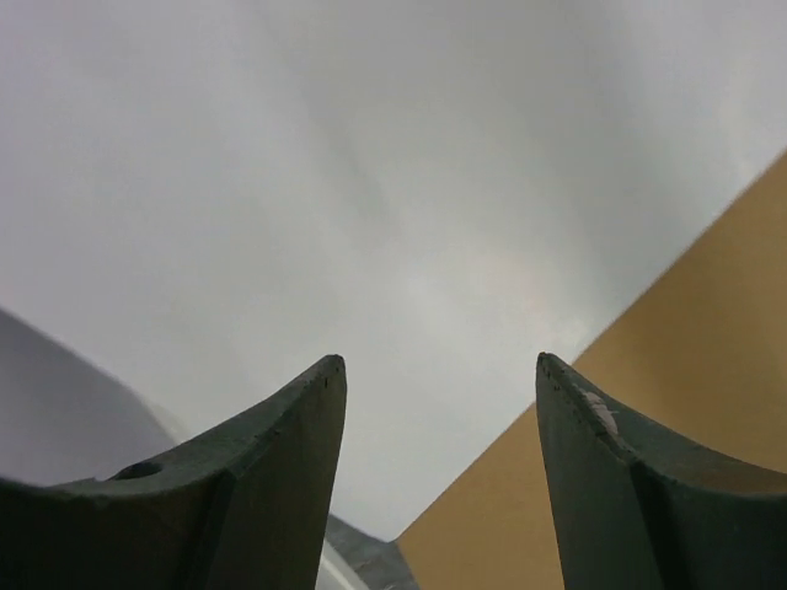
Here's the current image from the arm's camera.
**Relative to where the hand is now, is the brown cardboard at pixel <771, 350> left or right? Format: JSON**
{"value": "right"}

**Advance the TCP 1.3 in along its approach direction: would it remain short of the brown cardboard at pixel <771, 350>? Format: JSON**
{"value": true}

